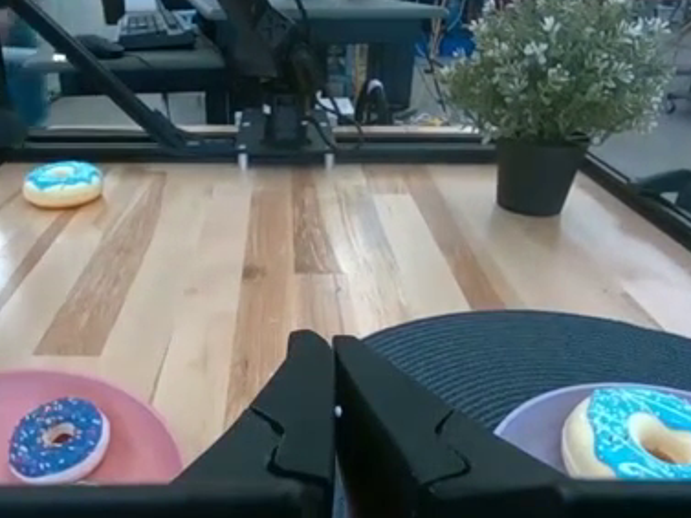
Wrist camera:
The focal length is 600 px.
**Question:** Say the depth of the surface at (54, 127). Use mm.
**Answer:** 762 millimeters

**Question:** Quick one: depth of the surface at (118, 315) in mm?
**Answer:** 416 millimeters

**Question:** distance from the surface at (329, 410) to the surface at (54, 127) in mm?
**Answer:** 814 millimeters

